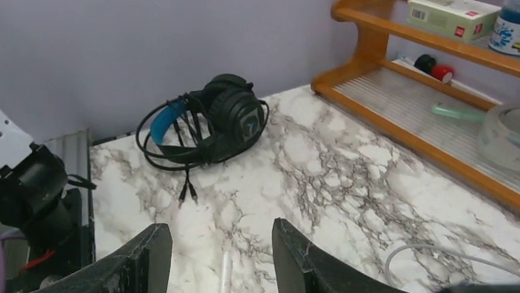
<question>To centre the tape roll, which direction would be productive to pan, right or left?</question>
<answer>Right</answer>
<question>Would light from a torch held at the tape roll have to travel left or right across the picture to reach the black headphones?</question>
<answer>Left</answer>
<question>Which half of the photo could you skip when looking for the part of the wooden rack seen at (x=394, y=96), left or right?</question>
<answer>Left</answer>
